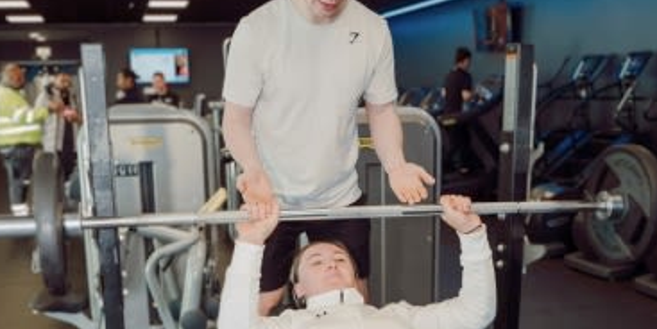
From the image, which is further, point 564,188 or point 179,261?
point 564,188

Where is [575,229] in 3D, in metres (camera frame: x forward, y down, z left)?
(4.25, 0.44, -1.66)

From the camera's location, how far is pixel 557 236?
4549 millimetres

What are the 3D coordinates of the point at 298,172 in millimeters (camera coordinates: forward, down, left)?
(1594, 20, 76)

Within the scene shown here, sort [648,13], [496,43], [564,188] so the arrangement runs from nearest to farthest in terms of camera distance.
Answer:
[564,188] < [648,13] < [496,43]

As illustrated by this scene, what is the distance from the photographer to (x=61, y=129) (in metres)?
4.29

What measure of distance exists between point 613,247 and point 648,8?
2676 millimetres

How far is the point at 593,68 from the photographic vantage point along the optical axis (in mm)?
5471

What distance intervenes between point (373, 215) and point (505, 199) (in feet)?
1.43

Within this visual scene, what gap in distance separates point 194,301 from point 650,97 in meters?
4.59

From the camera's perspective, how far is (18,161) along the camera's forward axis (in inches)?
208

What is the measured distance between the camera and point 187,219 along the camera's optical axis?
131 cm

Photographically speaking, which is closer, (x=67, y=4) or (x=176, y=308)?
(x=176, y=308)

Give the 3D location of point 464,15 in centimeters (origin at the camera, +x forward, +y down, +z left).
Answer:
(864, -203, -185)

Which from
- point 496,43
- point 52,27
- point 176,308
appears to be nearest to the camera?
point 176,308

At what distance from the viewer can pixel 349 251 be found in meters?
1.69

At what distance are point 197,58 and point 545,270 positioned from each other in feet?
30.1

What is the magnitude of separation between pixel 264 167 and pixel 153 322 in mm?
1734

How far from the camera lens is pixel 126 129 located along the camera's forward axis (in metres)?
2.79

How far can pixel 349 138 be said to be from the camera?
1.65 m

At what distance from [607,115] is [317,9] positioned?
5363 mm

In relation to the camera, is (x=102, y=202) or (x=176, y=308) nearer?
(x=102, y=202)

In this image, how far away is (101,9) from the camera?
9.42 meters
